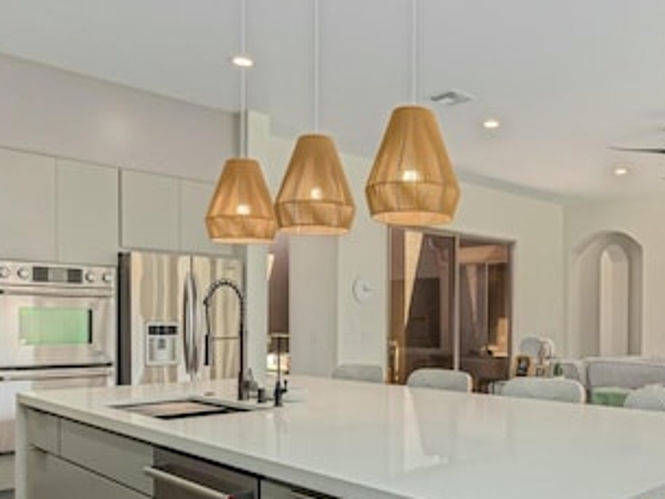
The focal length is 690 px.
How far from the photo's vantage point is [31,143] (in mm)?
4722

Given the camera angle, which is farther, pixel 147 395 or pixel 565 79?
pixel 565 79

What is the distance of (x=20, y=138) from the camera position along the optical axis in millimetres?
4686

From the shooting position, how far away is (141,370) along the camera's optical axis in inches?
192

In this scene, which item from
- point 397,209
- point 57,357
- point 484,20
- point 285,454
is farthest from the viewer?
point 57,357

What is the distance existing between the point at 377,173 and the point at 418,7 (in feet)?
5.62

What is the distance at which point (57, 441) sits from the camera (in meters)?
2.69

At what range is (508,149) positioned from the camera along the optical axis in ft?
21.7

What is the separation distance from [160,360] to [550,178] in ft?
16.1

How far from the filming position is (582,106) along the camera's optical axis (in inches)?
208

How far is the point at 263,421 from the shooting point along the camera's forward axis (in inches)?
87.7

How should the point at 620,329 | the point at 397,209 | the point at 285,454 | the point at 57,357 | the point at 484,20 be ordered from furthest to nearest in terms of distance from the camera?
1. the point at 620,329
2. the point at 57,357
3. the point at 484,20
4. the point at 397,209
5. the point at 285,454

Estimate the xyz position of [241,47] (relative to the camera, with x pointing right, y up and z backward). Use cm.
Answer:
(-53, 120, -440)

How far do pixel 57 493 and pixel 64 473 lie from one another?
126 mm

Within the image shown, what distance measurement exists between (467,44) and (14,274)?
123 inches

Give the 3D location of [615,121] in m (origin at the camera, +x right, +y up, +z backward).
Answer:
(2.34, 1.04, -5.63)

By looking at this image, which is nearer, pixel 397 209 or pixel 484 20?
pixel 397 209

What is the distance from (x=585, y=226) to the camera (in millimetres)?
9110

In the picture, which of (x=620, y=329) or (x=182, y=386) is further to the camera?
(x=620, y=329)

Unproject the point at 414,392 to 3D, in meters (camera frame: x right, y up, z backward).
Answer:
(0.38, -0.66, -3.07)

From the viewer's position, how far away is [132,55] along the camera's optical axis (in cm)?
458

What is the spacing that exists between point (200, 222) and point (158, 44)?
1441mm

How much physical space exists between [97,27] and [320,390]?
244 cm
